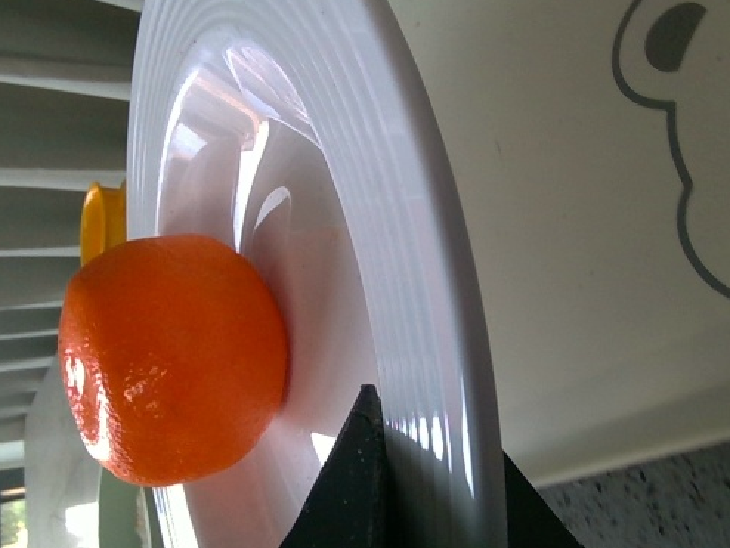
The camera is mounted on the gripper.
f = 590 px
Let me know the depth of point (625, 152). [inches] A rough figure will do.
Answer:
6 inches
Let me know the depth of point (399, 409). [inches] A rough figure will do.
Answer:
3 inches
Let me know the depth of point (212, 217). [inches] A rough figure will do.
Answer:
7 inches
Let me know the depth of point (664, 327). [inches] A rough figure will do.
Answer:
6 inches
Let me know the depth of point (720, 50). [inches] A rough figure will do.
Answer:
5 inches
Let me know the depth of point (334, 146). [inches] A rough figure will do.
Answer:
3 inches
